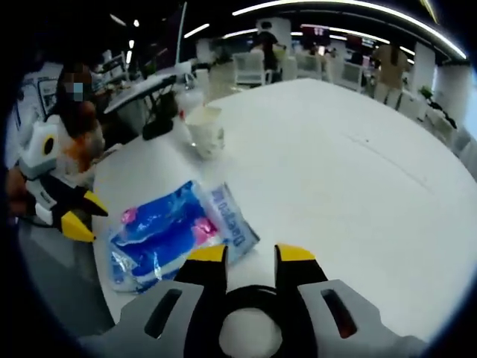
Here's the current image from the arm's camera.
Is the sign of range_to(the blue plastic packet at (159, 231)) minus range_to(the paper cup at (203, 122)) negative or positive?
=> negative
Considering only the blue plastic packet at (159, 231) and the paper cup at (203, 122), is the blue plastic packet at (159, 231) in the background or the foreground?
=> the foreground
